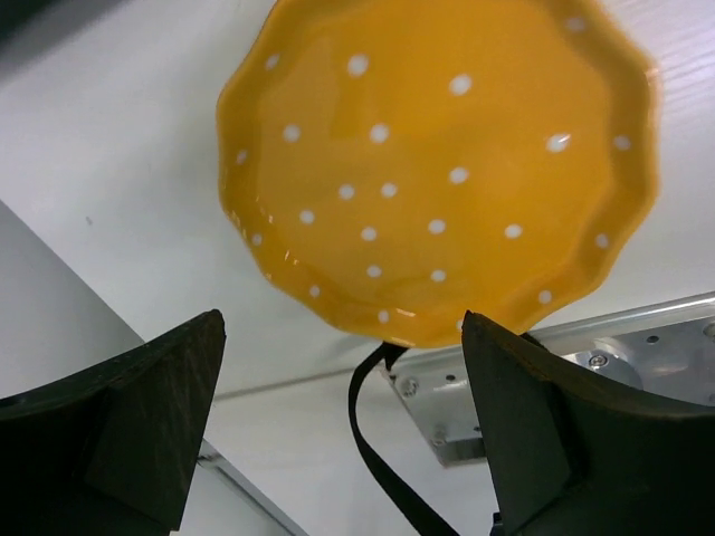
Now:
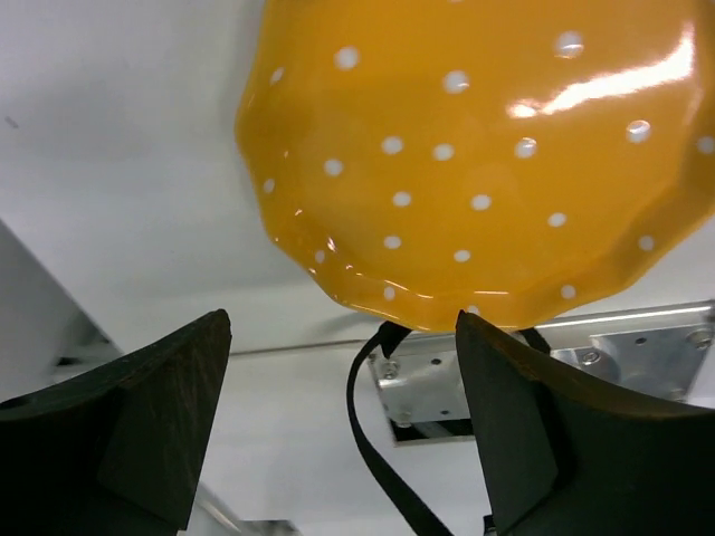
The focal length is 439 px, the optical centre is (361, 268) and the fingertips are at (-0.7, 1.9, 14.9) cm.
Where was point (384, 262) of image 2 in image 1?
[371, 290]
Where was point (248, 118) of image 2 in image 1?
[227, 192]
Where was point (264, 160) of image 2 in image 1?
[248, 220]
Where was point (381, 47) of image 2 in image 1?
[314, 120]
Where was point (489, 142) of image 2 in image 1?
[425, 175]
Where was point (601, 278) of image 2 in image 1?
[572, 280]
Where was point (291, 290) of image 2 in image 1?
[295, 323]
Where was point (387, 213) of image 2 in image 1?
[360, 247]
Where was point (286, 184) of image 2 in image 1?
[271, 236]
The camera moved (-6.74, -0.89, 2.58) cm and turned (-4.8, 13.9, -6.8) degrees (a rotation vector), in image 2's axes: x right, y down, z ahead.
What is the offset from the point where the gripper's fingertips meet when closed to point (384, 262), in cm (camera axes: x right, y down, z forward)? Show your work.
Same point in image 1: (371, 290)
Lens distortion: small
With the camera's turn undone = (371, 290) rotated by (4.8, -13.9, 6.8) degrees = (263, 248)
Shift in x = 263 - 384 = -121 px
Pixels from centre = 263 - 361 = -98 px
Depth = (focal length · move right - pixels from centre · move ahead) / shift = (439 · (-6.74) - (-98) · 2.58) / (-121) = (-2958.86 - (-252.84)) / (-121) = -2706.02 / (-121) = 22.4 cm
Right of the camera = (x - centre x) · depth / focal length = (384 - 361) · 22.4 / 439 = 1.2 cm
Down from the camera = (y - centre y) · depth / focal length = (262 - 268) · 22.4 / 439 = -0.3 cm
From the fingertips = (right, down, depth) - fingertips = (1.2, -0.3, 22.4) - (-0.7, 1.9, 14.9) = (1.9, -2.2, 7.5) cm
Would the fingertips close on that exact spot? no
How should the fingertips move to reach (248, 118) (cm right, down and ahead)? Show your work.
Same point in image 1: (227, 192)
Lens distortion: small
With the camera's turn undone = (227, 192) rotated by (4.8, -13.9, 6.8) degrees = (109, 118)
Shift in x = 109 - 248 = -139 px
Pixels from centre = 109 - 361 = -252 px
Depth = (focal length · move right - pixels from centre · move ahead) / shift = (439 · (-6.74) - (-252) · 2.58) / (-139) = (-2958.86 - (-650.16)) / (-139) = -2308.7 / (-139) = 16.6 cm
Right of the camera = (x - centre x) · depth / focal length = (248 - 361) · 16.6 / 439 = -4.3 cm
Down from the camera = (y - centre y) · depth / focal length = (118 - 268) · 16.6 / 439 = -5.7 cm
From the fingertips = (right, down, depth) - fingertips = (-4.3, -5.7, 16.6) - (-0.7, 1.9, 14.9) = (-3.6, -7.6, 1.7) cm
Would the fingertips close on that exact spot? no
